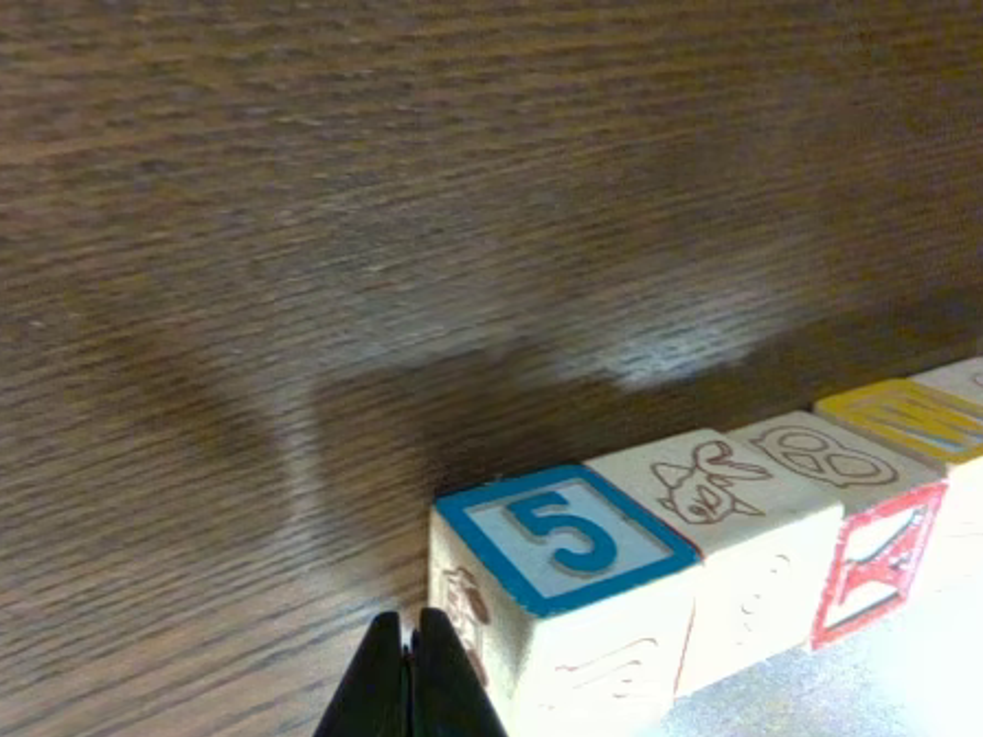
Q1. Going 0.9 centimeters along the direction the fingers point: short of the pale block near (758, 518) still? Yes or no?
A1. Yes

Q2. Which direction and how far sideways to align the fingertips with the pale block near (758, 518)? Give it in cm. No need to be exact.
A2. right 5

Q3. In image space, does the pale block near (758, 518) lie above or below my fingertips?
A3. Above

